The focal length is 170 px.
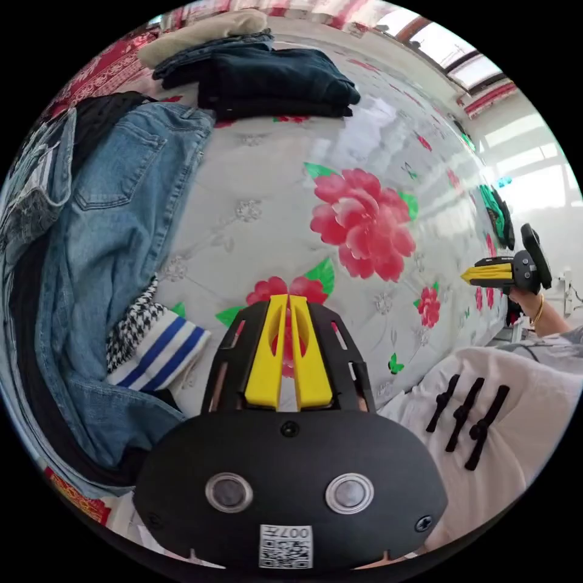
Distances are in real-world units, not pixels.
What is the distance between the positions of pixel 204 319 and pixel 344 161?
0.33m

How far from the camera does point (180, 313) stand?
0.18m

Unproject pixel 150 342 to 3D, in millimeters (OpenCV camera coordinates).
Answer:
(-143, 47, 131)

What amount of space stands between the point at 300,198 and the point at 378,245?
134 millimetres

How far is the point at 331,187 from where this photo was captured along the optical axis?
22.2 cm

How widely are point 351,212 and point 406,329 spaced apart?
20.3cm

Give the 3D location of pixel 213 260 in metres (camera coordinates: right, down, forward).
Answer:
(-0.094, -0.042, 0.188)

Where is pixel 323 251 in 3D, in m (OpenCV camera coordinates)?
(0.040, -0.058, 0.214)

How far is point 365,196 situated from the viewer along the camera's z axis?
235 millimetres

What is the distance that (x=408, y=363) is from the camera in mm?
239

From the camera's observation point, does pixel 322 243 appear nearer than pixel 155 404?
No

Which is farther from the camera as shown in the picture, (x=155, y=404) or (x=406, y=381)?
(x=406, y=381)

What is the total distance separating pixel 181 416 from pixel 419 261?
0.43m

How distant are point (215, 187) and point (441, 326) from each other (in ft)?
1.50

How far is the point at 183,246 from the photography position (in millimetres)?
180

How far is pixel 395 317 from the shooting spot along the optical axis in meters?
0.23

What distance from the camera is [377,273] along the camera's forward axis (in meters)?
0.23

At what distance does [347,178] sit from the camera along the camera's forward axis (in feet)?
0.76

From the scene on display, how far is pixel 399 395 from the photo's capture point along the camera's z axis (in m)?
0.23

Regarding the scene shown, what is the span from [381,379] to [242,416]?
252mm
